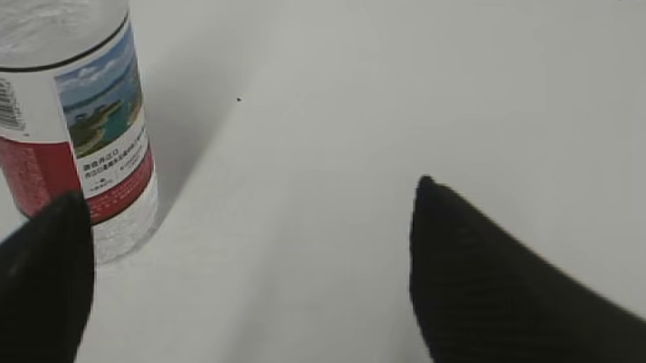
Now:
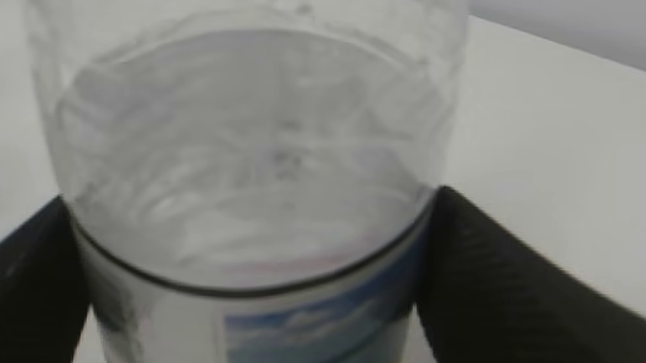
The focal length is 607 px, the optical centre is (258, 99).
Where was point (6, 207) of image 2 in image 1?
out of view
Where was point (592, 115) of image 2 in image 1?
out of view
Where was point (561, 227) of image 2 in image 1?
[260, 40]
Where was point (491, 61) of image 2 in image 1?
out of view
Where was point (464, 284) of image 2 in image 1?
on the gripper
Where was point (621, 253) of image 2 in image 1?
[292, 45]
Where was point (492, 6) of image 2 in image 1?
out of view
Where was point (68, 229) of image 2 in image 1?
on the gripper
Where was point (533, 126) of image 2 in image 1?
out of view
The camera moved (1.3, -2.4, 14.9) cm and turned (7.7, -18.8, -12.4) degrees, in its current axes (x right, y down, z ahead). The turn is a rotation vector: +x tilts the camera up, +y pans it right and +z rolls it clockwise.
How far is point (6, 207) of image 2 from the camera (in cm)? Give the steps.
Same point in image 1: out of view, so can't triangulate
Depth ≈ 28.6 cm
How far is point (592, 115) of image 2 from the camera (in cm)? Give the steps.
Same point in image 1: out of view, so can't triangulate
Depth ≈ 33.2 cm
